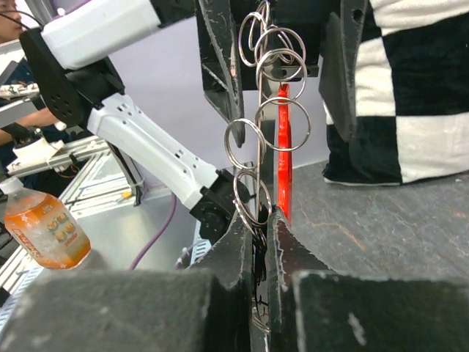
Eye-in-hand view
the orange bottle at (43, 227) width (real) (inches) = 4.2
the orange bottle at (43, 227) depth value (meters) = 0.573
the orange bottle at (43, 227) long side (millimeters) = 204
